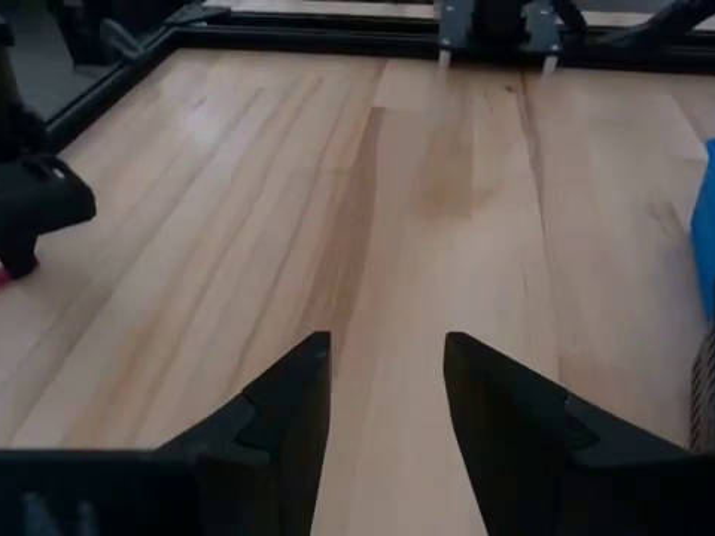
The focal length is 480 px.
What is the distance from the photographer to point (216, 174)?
1.228 feet

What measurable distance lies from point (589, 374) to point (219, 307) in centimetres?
20.1

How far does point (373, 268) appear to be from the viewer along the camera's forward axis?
29.8cm

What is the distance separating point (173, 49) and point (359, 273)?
0.42m

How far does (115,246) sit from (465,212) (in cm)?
23.7

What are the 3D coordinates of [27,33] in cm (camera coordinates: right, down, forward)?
(-207.0, -147.2, 298.8)

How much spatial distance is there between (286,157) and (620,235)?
0.25 m

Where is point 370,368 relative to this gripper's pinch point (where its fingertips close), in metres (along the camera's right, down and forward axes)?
(-0.003, 0.031, 0.137)

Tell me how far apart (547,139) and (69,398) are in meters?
0.39

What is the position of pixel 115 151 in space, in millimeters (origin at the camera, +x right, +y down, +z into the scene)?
(-203, -98, 402)

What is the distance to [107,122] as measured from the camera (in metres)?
0.44

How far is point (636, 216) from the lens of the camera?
0.33 meters

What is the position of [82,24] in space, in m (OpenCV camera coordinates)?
(-1.442, -1.277, 2.503)

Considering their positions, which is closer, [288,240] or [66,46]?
[288,240]

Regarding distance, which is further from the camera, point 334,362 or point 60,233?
point 60,233

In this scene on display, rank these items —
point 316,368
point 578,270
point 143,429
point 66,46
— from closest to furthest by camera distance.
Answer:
point 316,368 < point 143,429 < point 578,270 < point 66,46

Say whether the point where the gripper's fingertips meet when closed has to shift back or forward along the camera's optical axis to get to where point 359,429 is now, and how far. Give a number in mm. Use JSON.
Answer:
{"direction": "forward", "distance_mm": 114}

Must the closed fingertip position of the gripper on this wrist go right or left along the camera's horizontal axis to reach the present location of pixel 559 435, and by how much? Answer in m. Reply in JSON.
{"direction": "right", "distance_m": 0.017}

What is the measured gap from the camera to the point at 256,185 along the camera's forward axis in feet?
1.19

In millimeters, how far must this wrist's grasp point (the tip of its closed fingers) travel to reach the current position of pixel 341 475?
122

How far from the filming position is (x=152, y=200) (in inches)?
13.85

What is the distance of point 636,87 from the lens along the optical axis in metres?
0.47

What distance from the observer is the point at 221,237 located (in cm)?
32.2

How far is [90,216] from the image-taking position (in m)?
0.28

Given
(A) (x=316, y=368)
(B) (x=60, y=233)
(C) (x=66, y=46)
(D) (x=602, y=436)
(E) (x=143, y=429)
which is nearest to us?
(D) (x=602, y=436)

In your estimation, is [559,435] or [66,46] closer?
[559,435]

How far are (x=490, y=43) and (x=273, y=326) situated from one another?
392mm
